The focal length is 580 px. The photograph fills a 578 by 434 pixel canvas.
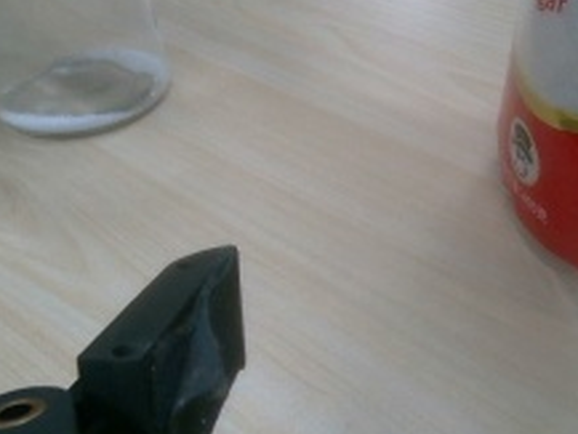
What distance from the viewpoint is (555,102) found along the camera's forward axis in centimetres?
15.5

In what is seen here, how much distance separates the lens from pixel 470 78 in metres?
0.28

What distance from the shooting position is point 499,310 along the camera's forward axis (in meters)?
0.18

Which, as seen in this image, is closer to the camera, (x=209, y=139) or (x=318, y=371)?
(x=318, y=371)

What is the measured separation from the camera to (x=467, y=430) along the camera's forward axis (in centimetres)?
15.0

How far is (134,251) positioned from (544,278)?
145mm

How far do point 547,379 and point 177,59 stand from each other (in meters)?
0.25

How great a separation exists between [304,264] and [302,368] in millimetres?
43

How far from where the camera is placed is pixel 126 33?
256 mm

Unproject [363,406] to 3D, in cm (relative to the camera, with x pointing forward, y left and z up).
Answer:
(16.0, -2.1, -5.3)

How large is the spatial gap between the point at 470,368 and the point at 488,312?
0.02m

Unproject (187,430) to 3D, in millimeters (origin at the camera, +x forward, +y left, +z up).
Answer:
(77, 13, -28)

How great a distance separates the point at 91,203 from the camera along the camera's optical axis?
0.24 metres

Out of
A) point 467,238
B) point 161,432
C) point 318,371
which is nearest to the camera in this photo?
point 161,432

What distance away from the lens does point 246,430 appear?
0.523 feet

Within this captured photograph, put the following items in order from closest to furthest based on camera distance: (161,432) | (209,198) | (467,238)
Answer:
(161,432), (467,238), (209,198)

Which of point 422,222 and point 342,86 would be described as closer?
point 422,222

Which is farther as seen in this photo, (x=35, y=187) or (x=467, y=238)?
(x=35, y=187)

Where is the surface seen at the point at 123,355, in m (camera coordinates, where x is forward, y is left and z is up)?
(0.070, 0.019, -0.016)

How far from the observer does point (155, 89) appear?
282 mm

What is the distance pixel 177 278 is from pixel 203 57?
0.832 ft

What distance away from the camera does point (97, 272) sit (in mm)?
212
